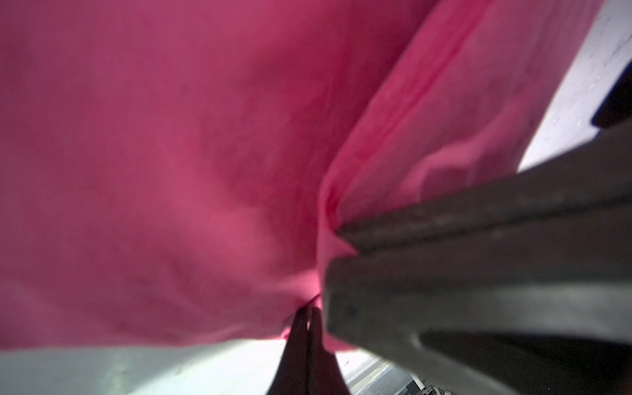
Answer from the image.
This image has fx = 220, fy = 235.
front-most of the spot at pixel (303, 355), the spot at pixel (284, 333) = The spot at pixel (303, 355)
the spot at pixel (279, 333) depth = 9.0 cm
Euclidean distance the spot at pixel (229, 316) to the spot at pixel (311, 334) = 2.8 cm
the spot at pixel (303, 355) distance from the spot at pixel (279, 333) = 2.5 cm
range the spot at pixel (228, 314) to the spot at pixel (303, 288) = 2.6 cm
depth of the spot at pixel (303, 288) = 8.0 cm
